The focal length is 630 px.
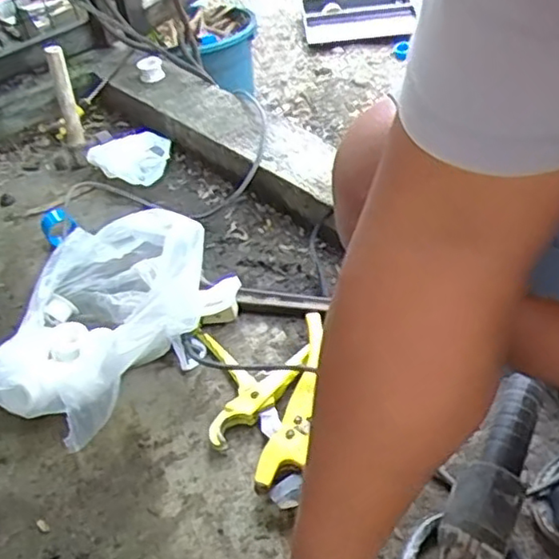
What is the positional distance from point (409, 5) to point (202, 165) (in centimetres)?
137.5

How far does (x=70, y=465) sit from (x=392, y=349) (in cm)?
48.9

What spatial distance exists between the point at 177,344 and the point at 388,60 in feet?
4.528

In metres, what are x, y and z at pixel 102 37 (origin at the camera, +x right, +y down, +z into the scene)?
(-0.340, -0.466, 1.227)

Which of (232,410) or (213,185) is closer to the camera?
(232,410)

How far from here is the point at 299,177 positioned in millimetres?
914

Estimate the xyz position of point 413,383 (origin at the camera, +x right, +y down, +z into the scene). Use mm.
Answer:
(67, 52, 316)

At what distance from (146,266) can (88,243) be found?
7.3 cm

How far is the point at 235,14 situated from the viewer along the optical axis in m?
1.564

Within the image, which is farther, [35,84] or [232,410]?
[35,84]

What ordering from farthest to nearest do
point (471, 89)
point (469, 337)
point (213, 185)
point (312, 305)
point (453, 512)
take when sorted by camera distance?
point (213, 185) > point (312, 305) > point (453, 512) > point (469, 337) > point (471, 89)

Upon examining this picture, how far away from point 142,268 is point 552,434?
1.630ft

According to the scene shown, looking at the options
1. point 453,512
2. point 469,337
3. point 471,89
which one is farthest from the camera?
point 453,512

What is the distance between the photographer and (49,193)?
104.3 centimetres

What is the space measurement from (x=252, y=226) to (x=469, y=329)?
0.650m

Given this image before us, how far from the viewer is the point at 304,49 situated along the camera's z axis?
1.981 metres

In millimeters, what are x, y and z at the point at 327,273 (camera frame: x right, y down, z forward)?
(63, -7, 838)

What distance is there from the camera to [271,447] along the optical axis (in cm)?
62.5

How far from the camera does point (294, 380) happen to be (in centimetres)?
70.6

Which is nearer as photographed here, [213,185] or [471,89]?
[471,89]

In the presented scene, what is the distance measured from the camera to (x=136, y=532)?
612mm

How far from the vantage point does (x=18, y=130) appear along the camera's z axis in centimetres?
116.5

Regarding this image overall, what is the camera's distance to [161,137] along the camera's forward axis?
42.52 inches
